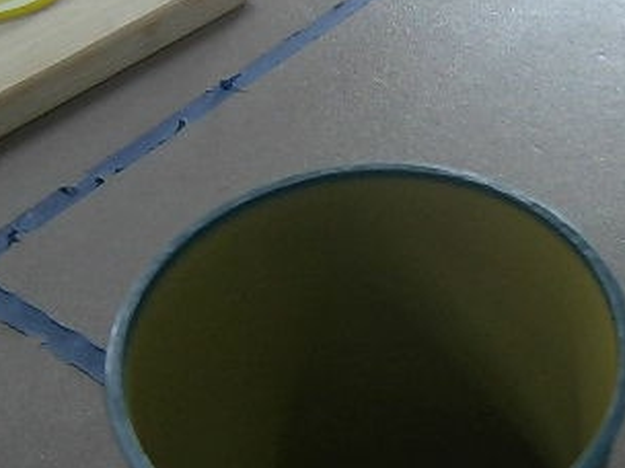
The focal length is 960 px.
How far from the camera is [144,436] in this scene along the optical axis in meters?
0.153

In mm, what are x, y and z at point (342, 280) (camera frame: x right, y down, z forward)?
(6, 9, 194)

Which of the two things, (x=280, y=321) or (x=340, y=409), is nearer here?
(x=280, y=321)

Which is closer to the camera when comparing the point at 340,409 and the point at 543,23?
the point at 340,409

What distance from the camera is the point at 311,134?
0.357 meters

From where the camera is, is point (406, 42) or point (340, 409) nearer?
point (340, 409)

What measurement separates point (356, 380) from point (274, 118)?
17.5 centimetres

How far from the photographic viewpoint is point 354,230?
18.8cm

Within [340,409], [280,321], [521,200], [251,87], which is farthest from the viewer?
[251,87]

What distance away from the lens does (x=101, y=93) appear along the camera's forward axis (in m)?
0.387

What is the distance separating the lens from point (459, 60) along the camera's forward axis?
38.8cm

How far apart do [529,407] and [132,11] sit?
270 mm

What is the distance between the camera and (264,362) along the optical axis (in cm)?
19.7

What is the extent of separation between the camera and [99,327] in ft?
0.957

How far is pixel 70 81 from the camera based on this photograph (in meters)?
0.380

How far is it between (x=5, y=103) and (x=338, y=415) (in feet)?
0.679

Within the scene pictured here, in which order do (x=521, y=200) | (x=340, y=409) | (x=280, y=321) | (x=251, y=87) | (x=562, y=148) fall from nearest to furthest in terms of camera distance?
1. (x=521, y=200)
2. (x=280, y=321)
3. (x=340, y=409)
4. (x=562, y=148)
5. (x=251, y=87)

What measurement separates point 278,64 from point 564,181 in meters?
0.133

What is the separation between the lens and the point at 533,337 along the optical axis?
184 mm

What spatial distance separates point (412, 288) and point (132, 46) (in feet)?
0.786

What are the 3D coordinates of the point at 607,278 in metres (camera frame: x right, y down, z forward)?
(0.049, 0.007, 0.155)

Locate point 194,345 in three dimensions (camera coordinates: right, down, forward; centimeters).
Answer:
(-2.1, 2.0, 17.8)

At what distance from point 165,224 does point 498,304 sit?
0.163 metres
